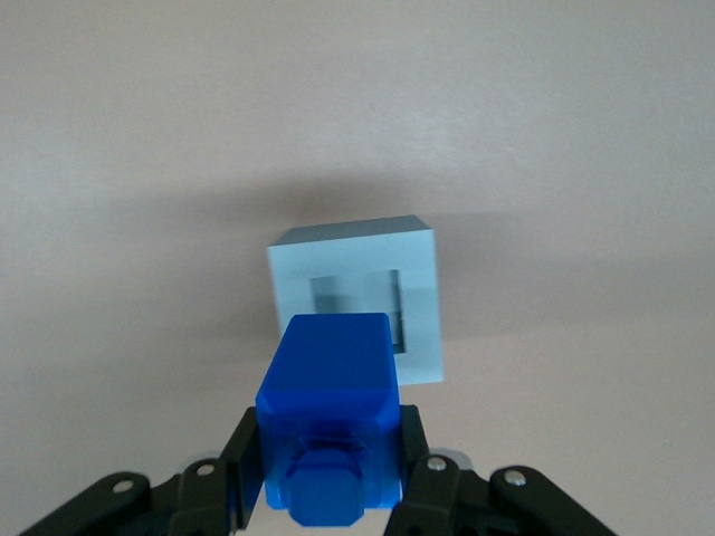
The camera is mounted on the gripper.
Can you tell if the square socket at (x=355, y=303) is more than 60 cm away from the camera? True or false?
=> false
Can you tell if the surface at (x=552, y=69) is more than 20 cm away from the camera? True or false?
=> true
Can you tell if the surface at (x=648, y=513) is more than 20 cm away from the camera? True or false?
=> true
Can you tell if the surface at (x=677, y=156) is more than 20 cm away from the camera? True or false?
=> true
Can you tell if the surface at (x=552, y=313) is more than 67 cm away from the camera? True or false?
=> false
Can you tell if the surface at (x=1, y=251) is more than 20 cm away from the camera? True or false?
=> true
